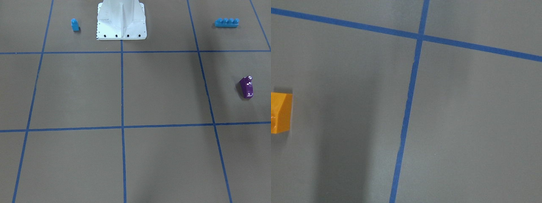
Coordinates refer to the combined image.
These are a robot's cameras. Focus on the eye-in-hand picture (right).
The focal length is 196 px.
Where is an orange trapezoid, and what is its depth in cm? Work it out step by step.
Position in the image: (280, 113)
Edge pixels: (281, 93), (281, 132)
Span in pixels = 132 - 93 = 39 px
Physical span: about 6.3 cm
Depth = focal length * physical span / span in pixels = 196 * 6.3 / 39 = 31.7 cm
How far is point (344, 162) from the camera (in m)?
0.342
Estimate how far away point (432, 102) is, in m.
0.348
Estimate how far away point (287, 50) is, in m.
0.334
